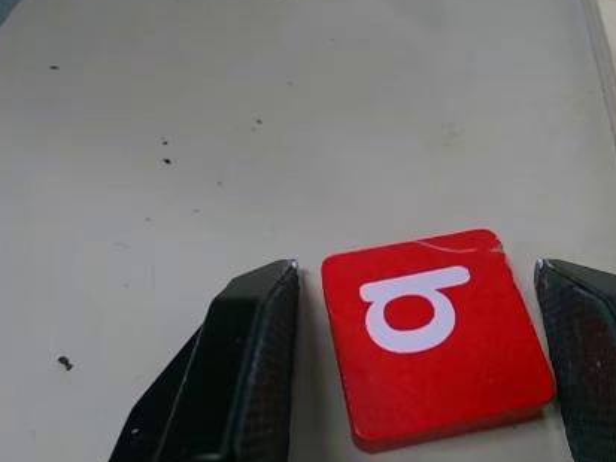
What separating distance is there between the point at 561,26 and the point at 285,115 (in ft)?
0.229

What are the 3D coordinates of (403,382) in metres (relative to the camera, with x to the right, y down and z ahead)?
(0.014, 0.022, 0.086)

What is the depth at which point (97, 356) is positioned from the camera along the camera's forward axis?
0.326ft

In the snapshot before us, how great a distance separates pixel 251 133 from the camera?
12.3 cm

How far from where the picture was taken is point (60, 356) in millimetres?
100

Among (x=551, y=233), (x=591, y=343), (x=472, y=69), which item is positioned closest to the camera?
(x=591, y=343)

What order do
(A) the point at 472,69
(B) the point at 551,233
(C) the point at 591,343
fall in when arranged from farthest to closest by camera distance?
(A) the point at 472,69 > (B) the point at 551,233 > (C) the point at 591,343

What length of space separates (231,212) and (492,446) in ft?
0.200

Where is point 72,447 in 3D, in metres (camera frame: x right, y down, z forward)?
(-0.035, 0.032, 0.092)

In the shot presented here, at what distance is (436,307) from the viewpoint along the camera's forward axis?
9.2 cm

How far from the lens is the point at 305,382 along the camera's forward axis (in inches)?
3.74

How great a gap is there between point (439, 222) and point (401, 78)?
0.124 feet

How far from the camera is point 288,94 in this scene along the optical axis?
0.128 m

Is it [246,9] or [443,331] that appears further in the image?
[246,9]

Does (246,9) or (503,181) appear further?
(246,9)

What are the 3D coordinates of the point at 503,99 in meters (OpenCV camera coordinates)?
(0.042, -0.028, 0.123)

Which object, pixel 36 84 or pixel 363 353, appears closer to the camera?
pixel 363 353

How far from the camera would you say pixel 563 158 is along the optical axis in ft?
0.372

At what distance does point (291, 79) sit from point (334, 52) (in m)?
0.013

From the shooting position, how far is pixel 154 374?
0.096 m

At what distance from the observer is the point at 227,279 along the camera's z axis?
105 millimetres

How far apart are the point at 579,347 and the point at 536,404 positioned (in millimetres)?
11

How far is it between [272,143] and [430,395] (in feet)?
0.198
